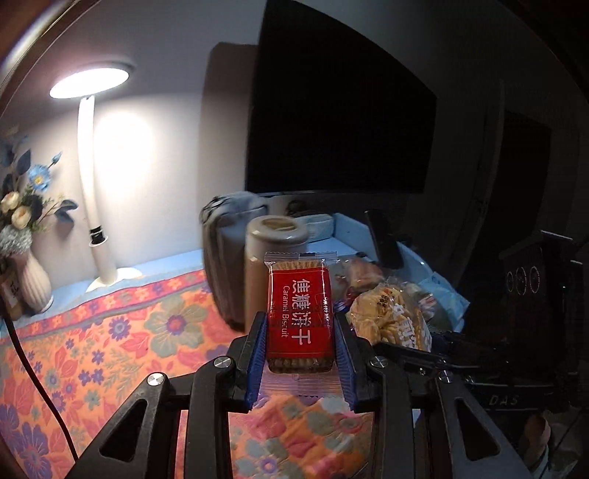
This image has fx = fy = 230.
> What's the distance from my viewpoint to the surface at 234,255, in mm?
284 mm
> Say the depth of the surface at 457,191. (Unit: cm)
132.9 cm
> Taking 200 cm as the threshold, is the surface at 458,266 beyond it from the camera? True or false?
False
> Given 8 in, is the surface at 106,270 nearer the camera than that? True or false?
False
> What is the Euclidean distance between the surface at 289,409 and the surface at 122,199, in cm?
53.5 cm
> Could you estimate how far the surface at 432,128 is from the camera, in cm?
80.4 cm
